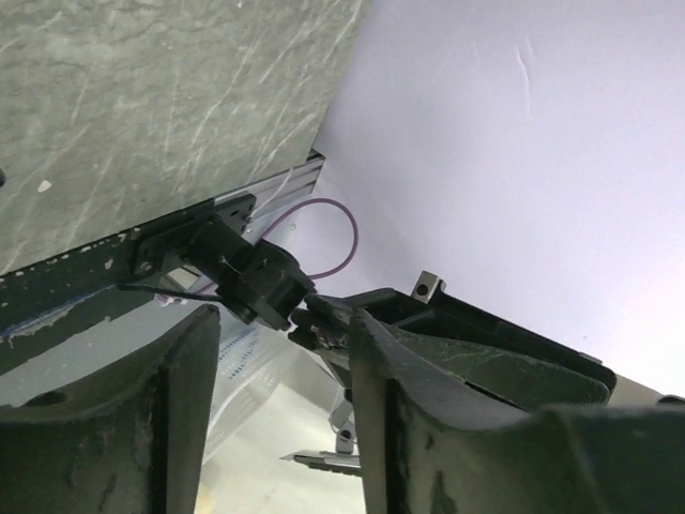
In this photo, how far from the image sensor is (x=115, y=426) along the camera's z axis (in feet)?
0.21

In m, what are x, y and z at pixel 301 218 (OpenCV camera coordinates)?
(-0.075, -0.067, 0.823)

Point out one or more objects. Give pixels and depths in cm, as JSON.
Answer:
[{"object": "blade", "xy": [326, 459], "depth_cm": 75.0}]

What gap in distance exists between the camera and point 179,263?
20.80 inches

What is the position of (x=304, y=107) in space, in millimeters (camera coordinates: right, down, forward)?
(-51, -195, 602)

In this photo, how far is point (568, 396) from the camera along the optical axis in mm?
190

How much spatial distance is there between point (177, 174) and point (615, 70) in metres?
0.51

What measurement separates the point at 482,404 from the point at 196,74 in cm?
38.8

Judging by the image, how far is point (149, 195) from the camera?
0.43m

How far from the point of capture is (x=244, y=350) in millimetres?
893

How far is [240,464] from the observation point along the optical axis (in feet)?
5.37

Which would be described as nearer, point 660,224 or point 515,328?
point 515,328

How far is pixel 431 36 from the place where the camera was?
625 mm

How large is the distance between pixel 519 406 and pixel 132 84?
1.082 feet

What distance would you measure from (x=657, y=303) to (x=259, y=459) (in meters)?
1.33

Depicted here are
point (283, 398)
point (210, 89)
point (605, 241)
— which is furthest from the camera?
point (283, 398)

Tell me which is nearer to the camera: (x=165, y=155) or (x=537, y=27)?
(x=165, y=155)

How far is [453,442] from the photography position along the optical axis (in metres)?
0.05
